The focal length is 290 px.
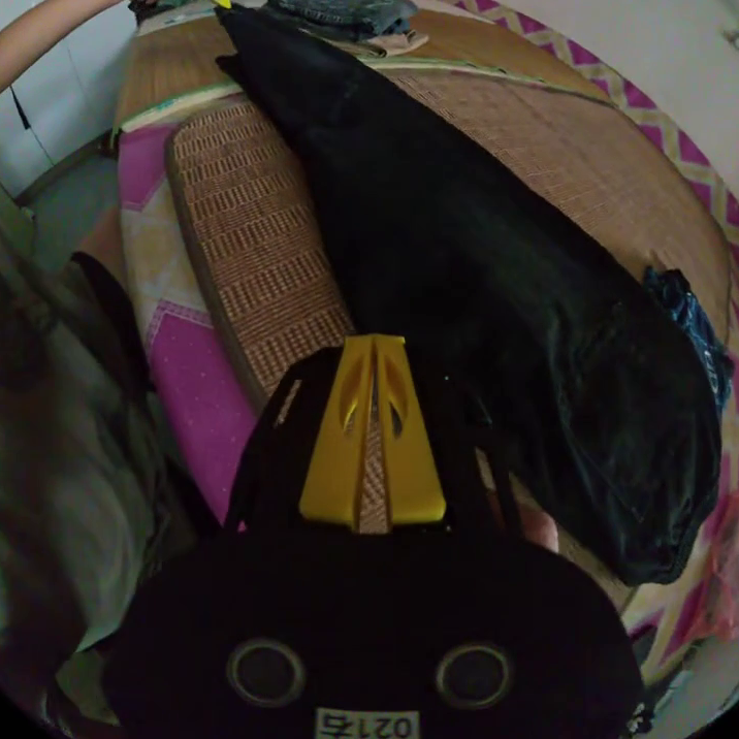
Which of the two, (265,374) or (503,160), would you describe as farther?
(503,160)

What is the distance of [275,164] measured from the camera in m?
0.436

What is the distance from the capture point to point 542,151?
0.546 m

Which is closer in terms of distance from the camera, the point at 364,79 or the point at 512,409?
the point at 512,409

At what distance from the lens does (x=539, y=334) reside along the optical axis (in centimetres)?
36.4

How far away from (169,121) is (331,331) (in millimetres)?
683

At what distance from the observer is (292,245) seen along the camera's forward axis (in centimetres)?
40.2

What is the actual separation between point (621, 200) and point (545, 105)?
1.582ft

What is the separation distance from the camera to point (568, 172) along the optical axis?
1.774ft

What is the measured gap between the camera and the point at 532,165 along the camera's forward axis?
0.515 metres

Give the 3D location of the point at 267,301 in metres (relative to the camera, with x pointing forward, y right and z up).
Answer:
(0.378, -0.138, 0.089)

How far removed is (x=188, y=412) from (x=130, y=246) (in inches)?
12.55

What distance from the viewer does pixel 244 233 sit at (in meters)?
0.396

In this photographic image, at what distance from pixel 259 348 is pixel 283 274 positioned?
111 mm

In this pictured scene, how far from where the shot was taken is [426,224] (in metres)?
0.398

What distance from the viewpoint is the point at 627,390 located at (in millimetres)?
367

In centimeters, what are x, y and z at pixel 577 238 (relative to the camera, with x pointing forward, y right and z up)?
(44.2, 39.9, 24.3)

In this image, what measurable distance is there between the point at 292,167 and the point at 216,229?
0.181 meters

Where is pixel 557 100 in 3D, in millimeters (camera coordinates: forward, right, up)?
(719, 768, 1079)

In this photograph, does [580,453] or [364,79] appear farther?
[364,79]

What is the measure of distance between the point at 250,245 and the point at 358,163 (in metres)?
0.231
